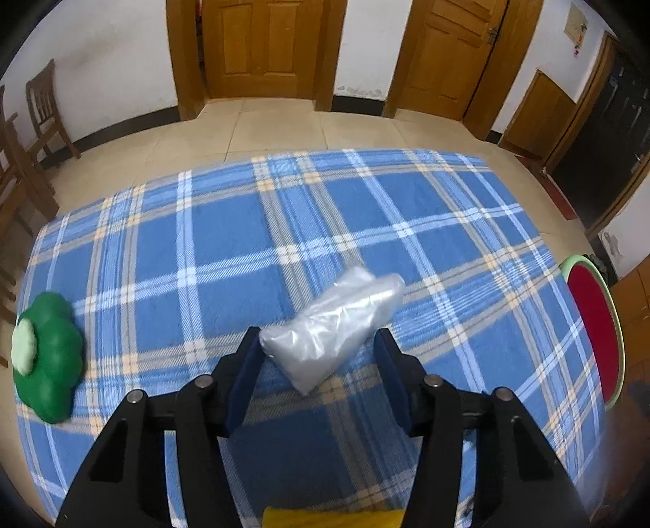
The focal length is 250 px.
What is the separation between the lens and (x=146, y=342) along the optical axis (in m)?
0.12

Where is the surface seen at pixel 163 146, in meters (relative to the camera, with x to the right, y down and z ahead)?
(-0.916, -0.711, 1.104)

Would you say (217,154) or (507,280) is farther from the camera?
(217,154)

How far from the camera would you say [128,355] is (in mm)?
110

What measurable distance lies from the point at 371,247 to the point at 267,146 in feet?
3.84

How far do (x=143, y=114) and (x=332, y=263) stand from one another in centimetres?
183.3

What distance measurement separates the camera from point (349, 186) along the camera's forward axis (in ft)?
0.64

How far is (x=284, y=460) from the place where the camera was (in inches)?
3.79

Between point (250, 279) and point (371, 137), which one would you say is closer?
point (250, 279)

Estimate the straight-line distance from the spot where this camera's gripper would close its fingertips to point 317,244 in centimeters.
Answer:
5.9

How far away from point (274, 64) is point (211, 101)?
53.7cm

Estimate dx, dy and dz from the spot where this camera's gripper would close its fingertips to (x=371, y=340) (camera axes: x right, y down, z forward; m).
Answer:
(0.028, 0.005, 0.002)

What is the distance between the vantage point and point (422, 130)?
1.42 metres

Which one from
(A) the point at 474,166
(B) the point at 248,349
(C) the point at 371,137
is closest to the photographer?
(B) the point at 248,349

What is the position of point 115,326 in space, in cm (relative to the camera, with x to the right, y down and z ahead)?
(-13.3, 3.7, 11.7)

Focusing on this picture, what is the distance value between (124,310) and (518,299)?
29.1 cm

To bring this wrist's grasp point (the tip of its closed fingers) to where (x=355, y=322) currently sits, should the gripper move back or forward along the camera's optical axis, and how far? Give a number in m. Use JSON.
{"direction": "back", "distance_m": 0.023}

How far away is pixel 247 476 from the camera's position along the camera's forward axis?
8.9 centimetres

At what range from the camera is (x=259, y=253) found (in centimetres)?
15.4

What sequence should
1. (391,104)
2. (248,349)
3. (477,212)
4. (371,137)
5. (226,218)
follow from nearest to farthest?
(248,349)
(226,218)
(477,212)
(371,137)
(391,104)

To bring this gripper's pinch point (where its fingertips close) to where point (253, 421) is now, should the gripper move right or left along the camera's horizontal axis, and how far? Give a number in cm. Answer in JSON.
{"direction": "left", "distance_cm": 3.4}

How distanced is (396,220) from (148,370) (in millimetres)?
195

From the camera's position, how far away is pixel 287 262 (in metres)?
0.15

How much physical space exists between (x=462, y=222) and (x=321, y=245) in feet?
0.42

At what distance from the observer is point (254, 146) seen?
1.12 m

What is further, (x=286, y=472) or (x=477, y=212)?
(x=477, y=212)

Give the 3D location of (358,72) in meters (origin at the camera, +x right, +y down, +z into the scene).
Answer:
(0.219, -1.180, 1.152)
